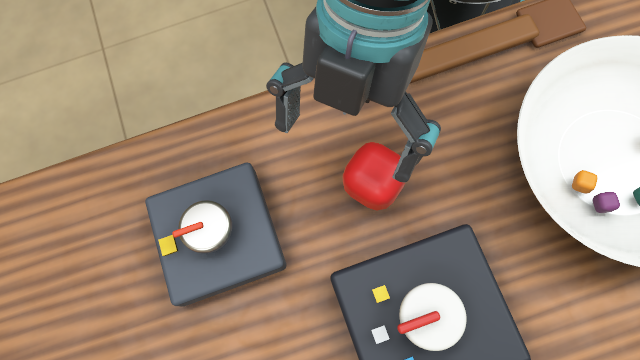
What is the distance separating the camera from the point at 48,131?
136.2 centimetres

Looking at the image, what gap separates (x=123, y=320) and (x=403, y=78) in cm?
35.6

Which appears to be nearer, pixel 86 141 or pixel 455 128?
pixel 455 128

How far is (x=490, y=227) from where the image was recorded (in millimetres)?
472

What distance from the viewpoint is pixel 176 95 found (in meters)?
1.371

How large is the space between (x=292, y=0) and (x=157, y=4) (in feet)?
1.344

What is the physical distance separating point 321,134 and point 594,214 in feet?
0.906

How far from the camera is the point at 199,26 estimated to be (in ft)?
4.690

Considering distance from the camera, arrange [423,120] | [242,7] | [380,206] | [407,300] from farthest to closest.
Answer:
[242,7] → [380,206] → [407,300] → [423,120]

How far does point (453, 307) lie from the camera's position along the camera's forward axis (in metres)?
0.396

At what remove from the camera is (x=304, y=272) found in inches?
18.52

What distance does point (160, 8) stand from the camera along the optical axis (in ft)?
4.773

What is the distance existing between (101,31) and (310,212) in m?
1.248

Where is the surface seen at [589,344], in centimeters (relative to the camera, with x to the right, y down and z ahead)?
(24.4, 14.9, 43.8)

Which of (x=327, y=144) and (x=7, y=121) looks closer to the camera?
(x=327, y=144)

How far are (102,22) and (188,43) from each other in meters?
0.281

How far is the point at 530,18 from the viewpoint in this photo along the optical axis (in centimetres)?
51.8

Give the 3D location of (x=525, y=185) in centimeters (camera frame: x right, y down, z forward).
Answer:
(20.5, 0.5, 48.2)

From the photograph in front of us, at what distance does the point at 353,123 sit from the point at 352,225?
0.358 feet

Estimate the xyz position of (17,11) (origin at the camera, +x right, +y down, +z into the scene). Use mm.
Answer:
(-927, -517, 1482)

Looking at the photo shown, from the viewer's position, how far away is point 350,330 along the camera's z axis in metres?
0.426

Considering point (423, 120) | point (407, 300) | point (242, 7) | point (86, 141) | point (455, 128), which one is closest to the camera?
point (423, 120)

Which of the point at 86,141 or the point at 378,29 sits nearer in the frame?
the point at 378,29
